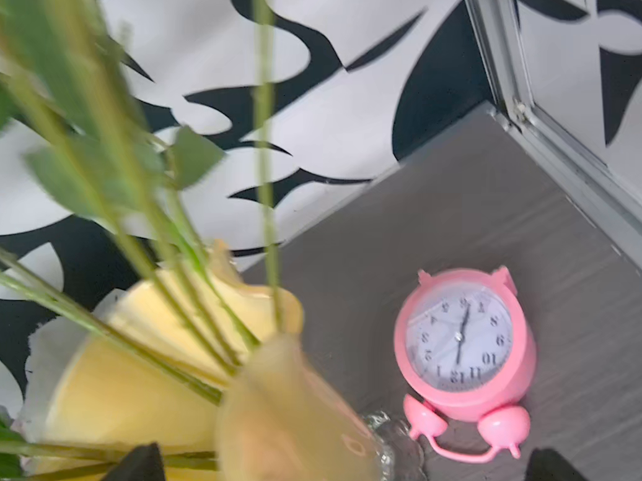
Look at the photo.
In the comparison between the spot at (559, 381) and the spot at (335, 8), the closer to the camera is the spot at (559, 381).
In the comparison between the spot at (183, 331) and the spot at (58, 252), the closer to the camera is the spot at (183, 331).
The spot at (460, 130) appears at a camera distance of 481 mm.
